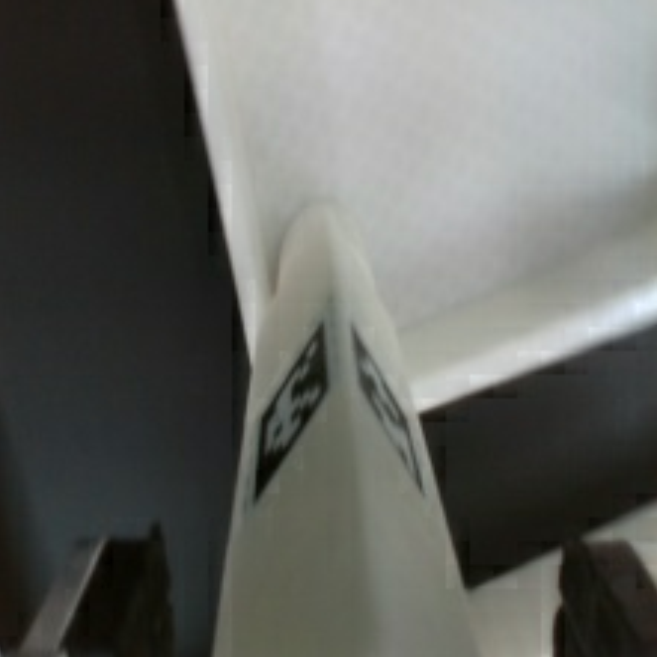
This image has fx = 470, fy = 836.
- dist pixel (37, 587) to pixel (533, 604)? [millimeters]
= 210
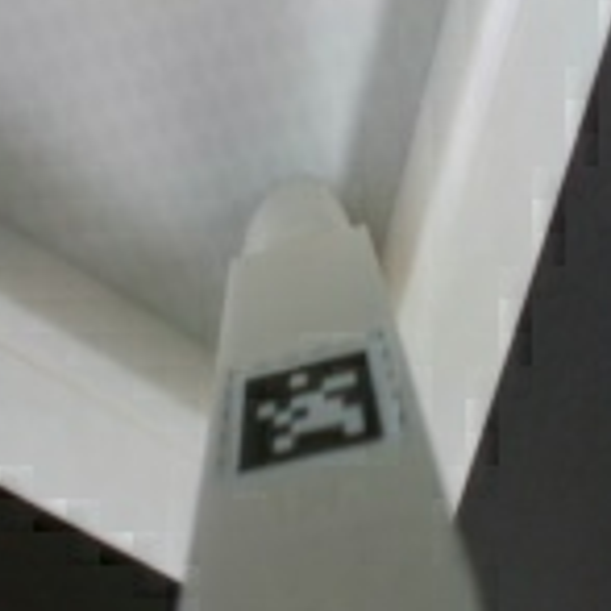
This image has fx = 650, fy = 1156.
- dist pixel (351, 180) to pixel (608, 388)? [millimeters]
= 84
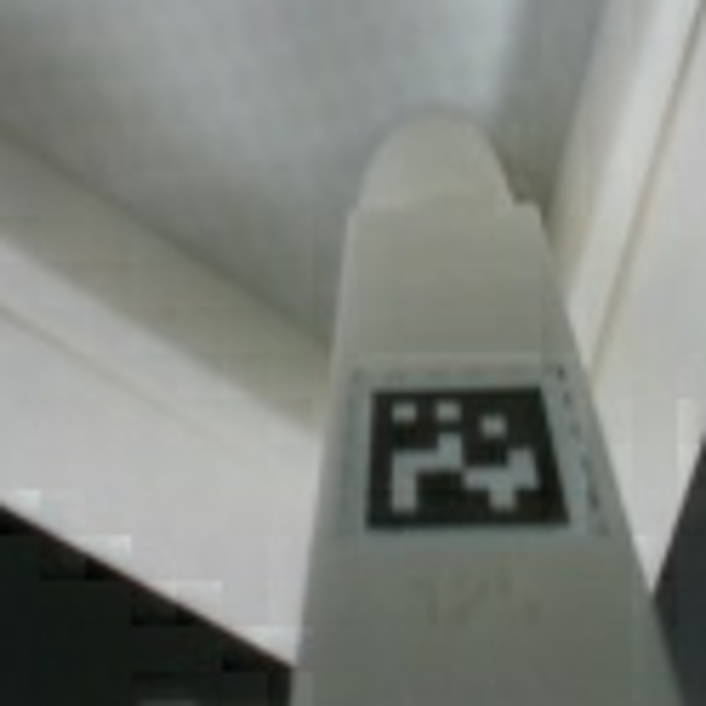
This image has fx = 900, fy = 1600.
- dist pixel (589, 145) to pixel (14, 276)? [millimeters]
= 100
